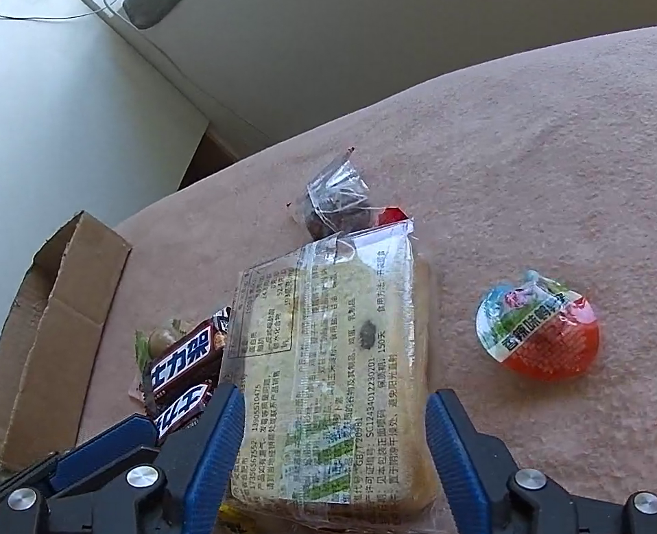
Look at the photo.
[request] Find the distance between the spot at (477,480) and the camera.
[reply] 0.074 metres.
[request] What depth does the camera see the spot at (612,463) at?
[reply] 0.101 metres.
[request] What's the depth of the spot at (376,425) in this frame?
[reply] 0.127 metres.
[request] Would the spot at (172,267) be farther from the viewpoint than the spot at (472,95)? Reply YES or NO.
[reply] YES.
